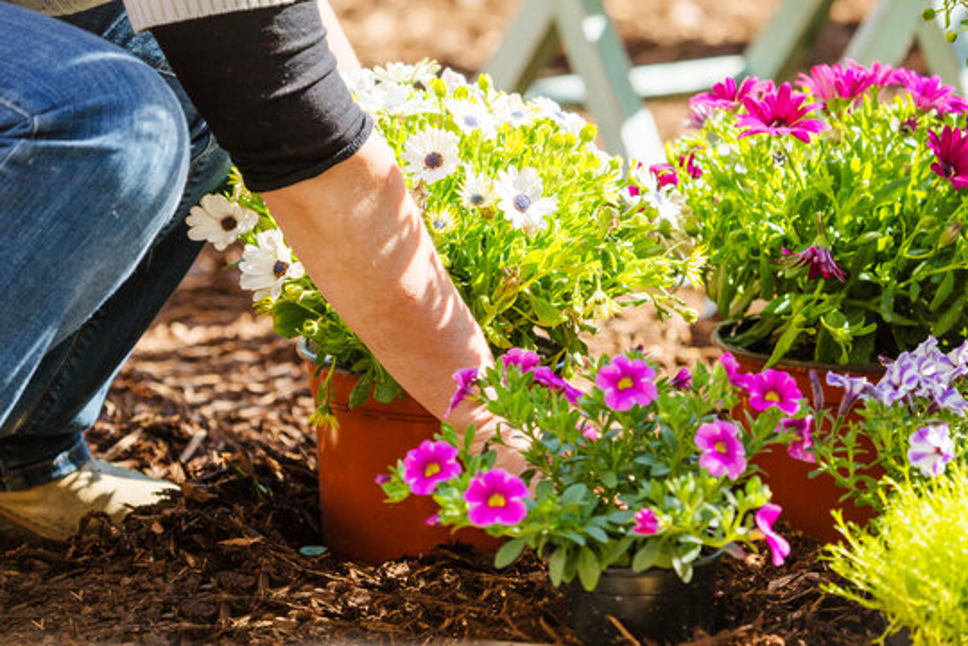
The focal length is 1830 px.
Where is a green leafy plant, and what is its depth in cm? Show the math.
Position in the image: (484, 223)
Edges: (198, 234), (656, 219)
Span in pixels = sqrt((656 - 198)^2 + (234 - 219)^2) = 458 px
Real span: about 37.6 cm
Depth = focal length * real span / span in pixels = 1830 * 37.6 / 458 = 150.2 cm
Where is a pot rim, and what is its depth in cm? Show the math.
Position in the image: (789, 363)
Edges: (712, 338), (882, 374)
Span in pixels = sqrt((882 - 712)^2 + (374 - 338)^2) = 174 px
Real span: about 15.2 cm
Depth = focal length * real span / span in pixels = 1830 * 15.2 / 174 = 159.9 cm
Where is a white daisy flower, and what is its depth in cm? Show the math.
Position in the image: (219, 221)
Edges: (185, 221), (257, 219)
Span in pixels = sqrt((257 - 185)^2 + (221 - 219)^2) = 72 px
Real span: about 6.0 cm
Depth = focal length * real span / span in pixels = 1830 * 6.0 / 72 = 152.5 cm
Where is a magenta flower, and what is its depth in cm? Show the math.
Position in the image: (780, 115)
Edges: (739, 115), (829, 126)
Span in pixels = sqrt((829 - 739)^2 + (126 - 115)^2) = 91 px
Real span: about 7.4 cm
Depth = focal length * real span / span in pixels = 1830 * 7.4 / 91 = 148.8 cm
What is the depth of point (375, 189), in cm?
130.1
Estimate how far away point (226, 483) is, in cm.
168.8
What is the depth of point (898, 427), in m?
1.33
